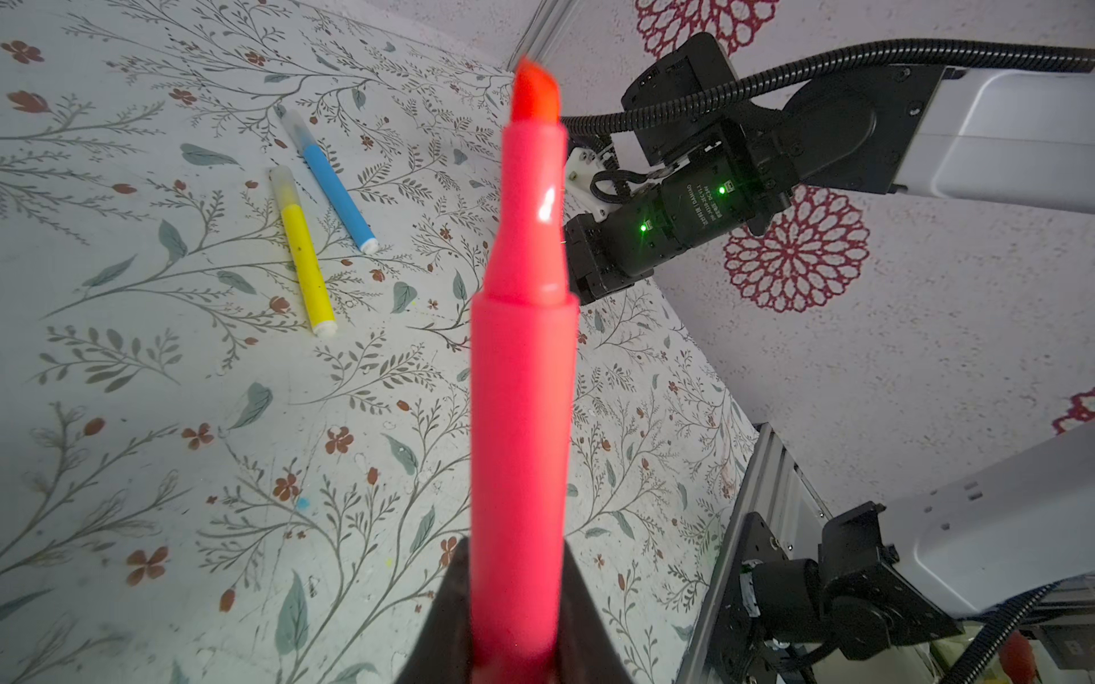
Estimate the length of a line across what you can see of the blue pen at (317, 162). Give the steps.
True size ≈ 14.0 cm
Endpoints: (286, 110), (373, 253)
Size in pixels = sqrt((373 - 286)^2 + (253 - 110)^2) = 167 px
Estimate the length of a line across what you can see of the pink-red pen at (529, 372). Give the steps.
True size ≈ 1.5 cm
Endpoints: (471, 372), (573, 373)
Size in pixels = sqrt((573 - 471)^2 + (373 - 372)^2) = 102 px
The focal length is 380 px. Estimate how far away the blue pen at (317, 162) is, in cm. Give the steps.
Distance from the camera = focal length * true size / size in pixels = 380 * 14.0 / 167 = 31.9 cm
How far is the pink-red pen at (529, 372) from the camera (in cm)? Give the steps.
Distance from the camera = focal length * true size / size in pixels = 380 * 1.5 / 102 = 5.6 cm
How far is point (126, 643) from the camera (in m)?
0.155
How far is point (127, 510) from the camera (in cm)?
17.1
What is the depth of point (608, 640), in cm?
6.2
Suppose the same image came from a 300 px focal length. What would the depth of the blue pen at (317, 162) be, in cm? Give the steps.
Distance from the camera = focal length * true size / size in pixels = 300 * 14.0 / 167 = 25.1 cm
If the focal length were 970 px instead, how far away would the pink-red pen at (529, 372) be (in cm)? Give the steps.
Distance from the camera = focal length * true size / size in pixels = 970 * 1.5 / 102 = 14.3 cm
